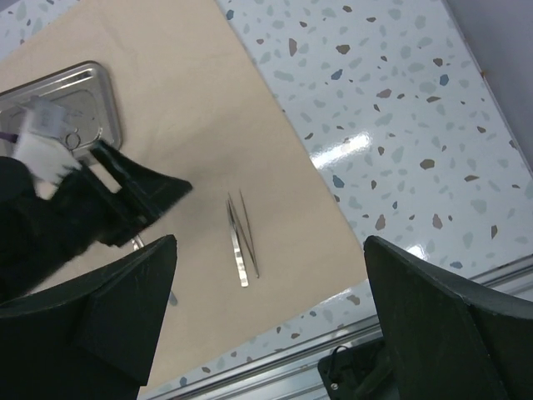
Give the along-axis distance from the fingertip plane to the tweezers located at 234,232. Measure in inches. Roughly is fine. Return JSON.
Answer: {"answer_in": 8}
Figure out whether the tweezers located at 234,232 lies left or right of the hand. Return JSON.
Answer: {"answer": "left"}
